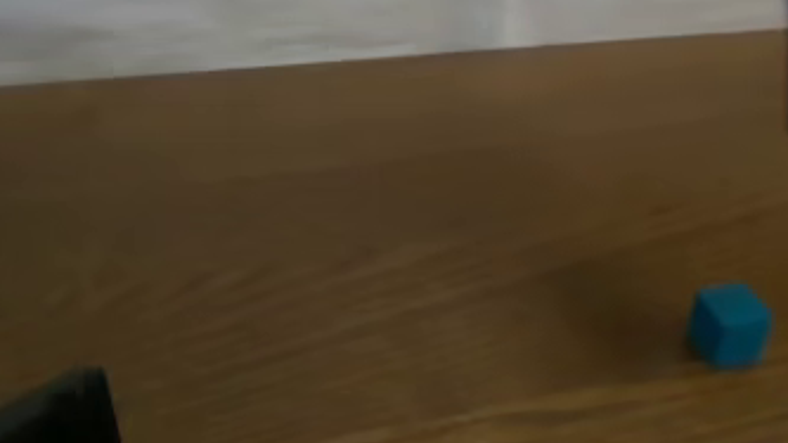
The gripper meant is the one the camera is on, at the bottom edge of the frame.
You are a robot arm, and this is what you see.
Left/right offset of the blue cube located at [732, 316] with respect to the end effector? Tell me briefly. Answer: 10.6 centimetres to the right.
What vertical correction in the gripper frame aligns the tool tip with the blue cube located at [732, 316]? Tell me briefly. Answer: It's 15.8 centimetres down in the gripper's frame.
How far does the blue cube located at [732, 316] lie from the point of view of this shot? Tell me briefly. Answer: Roughly 35.6 centimetres from the viewpoint.
